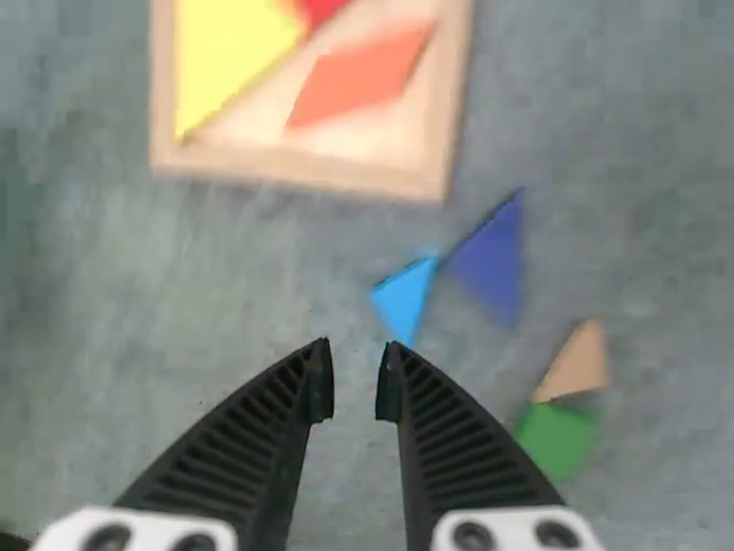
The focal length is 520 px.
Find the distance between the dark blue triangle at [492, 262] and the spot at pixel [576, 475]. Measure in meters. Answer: 0.126
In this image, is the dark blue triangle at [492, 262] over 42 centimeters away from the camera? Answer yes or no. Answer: No.
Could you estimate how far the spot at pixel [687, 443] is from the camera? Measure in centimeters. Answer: 26.3
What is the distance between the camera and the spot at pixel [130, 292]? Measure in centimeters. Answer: 24.2
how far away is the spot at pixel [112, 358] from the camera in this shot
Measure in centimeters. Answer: 25.0
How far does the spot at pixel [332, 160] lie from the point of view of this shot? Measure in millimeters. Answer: 226
